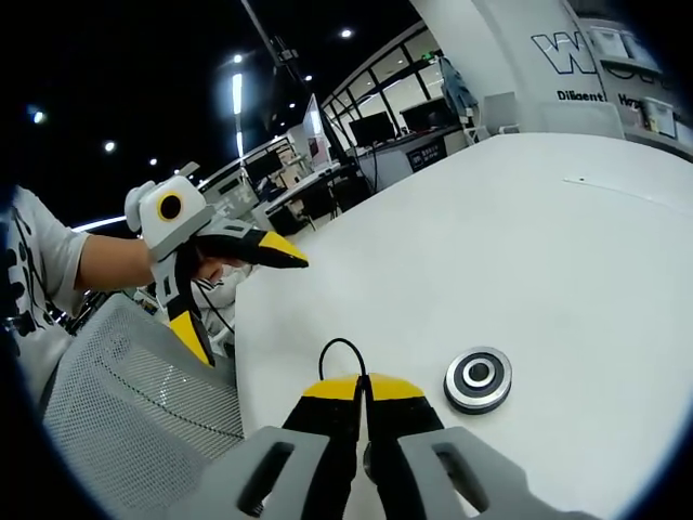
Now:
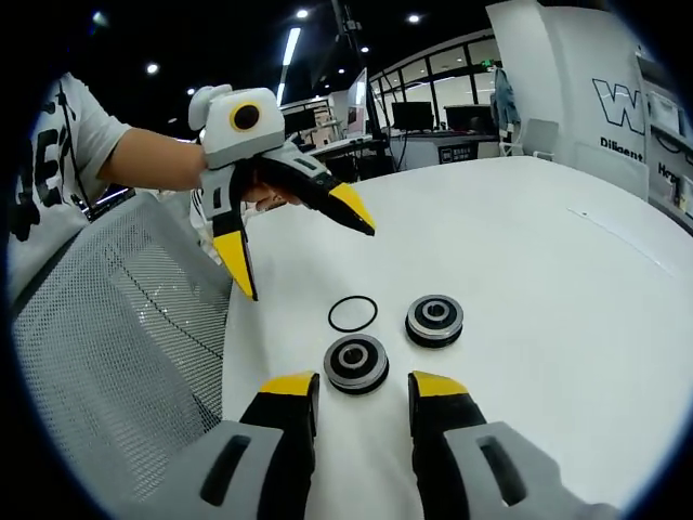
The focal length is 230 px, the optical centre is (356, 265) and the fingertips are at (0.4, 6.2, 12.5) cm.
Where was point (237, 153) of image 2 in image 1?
[174, 240]
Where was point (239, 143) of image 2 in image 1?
[173, 231]
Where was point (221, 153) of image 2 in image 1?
[161, 245]
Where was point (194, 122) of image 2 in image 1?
[132, 224]
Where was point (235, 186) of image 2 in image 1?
[180, 271]
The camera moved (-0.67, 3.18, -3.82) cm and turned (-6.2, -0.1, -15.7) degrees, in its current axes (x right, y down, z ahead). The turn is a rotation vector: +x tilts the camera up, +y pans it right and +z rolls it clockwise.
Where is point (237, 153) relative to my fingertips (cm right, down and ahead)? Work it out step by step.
Match in image 1: (174, 240)
Lens distortion: too large to triangulate
Depth by eye ~ 16.4 cm
Right of the camera ~ -10.5 cm
Down from the camera ~ -9.9 cm
From the fingertips = (right, down, depth) - fingertips = (-10.5, -9.9, 16.4) - (0.4, 6.2, 12.5) = (-10.9, -16.1, 3.9) cm
Would closing now pinch that exact spot? no
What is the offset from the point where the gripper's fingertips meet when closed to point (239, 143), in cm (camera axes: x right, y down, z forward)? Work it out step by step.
Match in image 1: (173, 231)
Lens distortion: too large to triangulate
Depth by eye ~ 15.7 cm
Right of the camera ~ -10.0 cm
Down from the camera ~ -10.4 cm
From the fingertips = (right, down, depth) - fingertips = (-10.0, -10.4, 15.7) - (0.4, 6.2, 12.5) = (-10.4, -16.6, 3.2) cm
Would closing now pinch that exact spot? no
